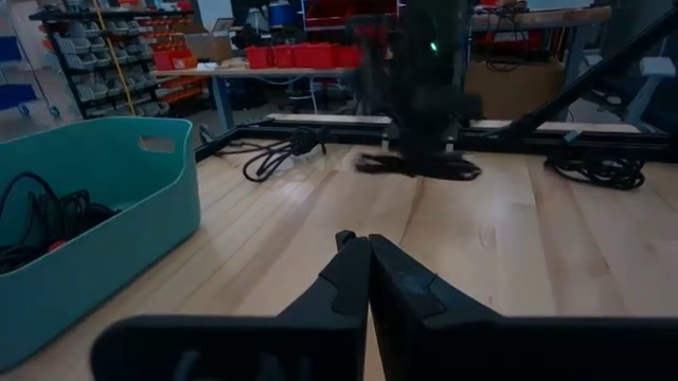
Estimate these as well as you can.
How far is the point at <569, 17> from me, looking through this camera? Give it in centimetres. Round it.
171 centimetres.
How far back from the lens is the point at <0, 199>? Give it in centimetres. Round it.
35 centimetres.
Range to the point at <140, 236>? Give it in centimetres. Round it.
33 centimetres.
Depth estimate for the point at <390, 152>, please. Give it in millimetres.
584 millimetres.
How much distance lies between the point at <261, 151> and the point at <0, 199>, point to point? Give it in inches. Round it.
14 inches.
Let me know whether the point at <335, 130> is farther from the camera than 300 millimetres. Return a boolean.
True
